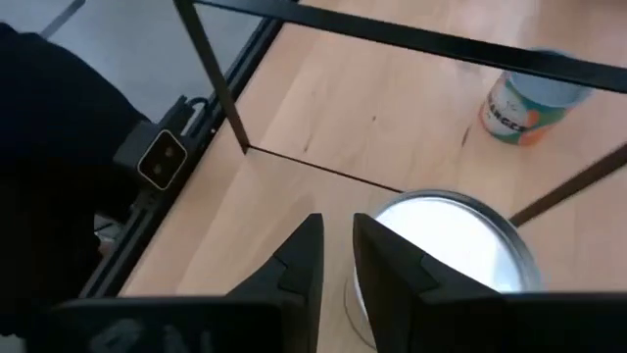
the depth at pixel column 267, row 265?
Roughly 6.8 centimetres.
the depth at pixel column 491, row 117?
Roughly 29.5 centimetres.
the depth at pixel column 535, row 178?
Roughly 28.0 centimetres.
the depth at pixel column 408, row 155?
Roughly 29.8 centimetres.
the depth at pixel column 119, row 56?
Roughly 140.3 centimetres.
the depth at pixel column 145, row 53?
Roughly 140.0 centimetres.
